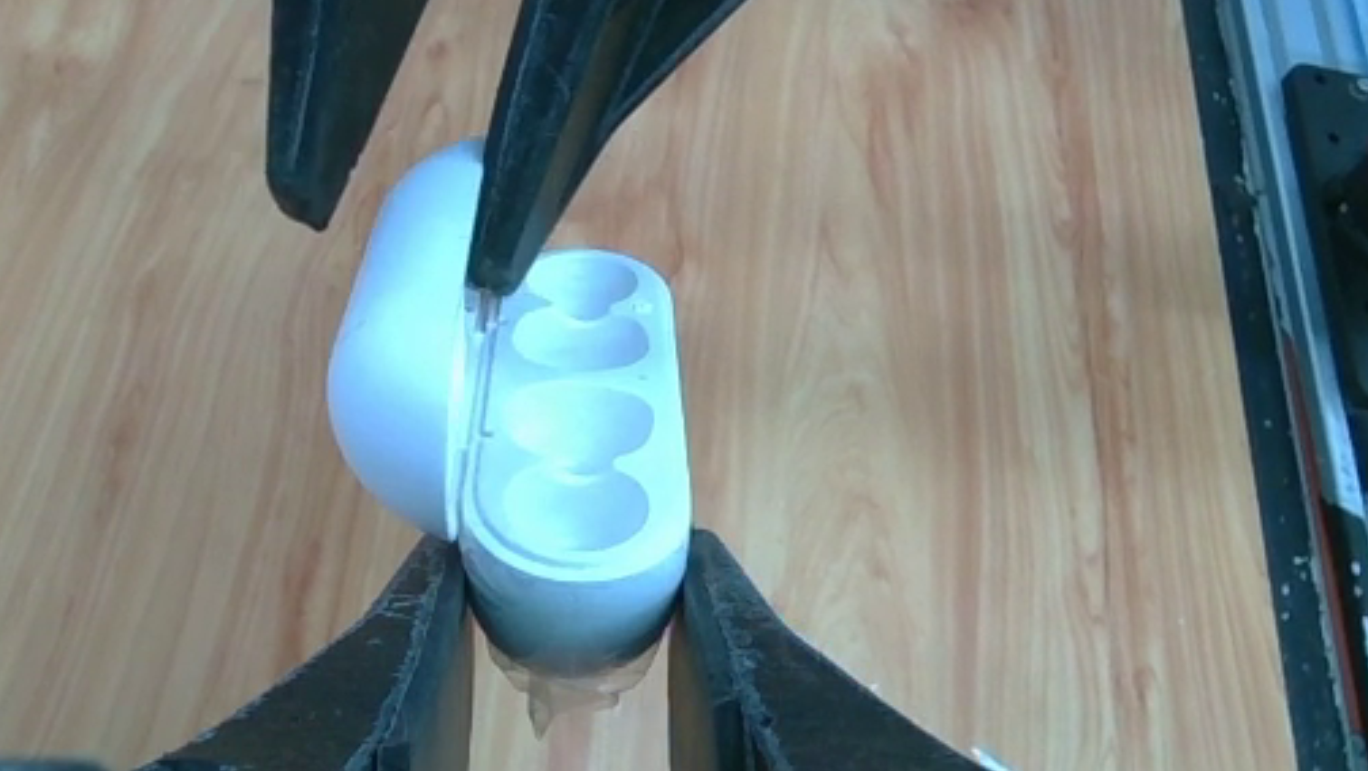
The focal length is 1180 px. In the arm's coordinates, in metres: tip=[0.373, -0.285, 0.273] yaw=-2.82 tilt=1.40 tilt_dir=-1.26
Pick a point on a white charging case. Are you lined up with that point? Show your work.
White charging case: at (506, 422)
Spot straight below the gripper: (577, 550)
Gap right in the picture ≈ -0.010 m
Gap up in the picture ≈ 0.002 m
Picture right, in the arm's axes = (cos(yaw), sin(yaw)) = (cos(-2.82), sin(-2.82)) = (-0.949, -0.316)
Picture up, in the arm's axes = (-sin(yaw), cos(yaw)) = (0.316, -0.949)
Move = gap right × picture right + gap up × picture up = -0.010 × (-0.949, -0.316) + 0.002 × (0.316, -0.949) = (0.010, 0.001) m
Target = tip + move = (0.373, -0.285) + (0.010, 0.001) = (0.383, -0.284) m
Length of the move = √(0.010² + 0.001²) = 0.010 m
Lined up (within 0.02 m)? 0.010 < 0.02, so yes
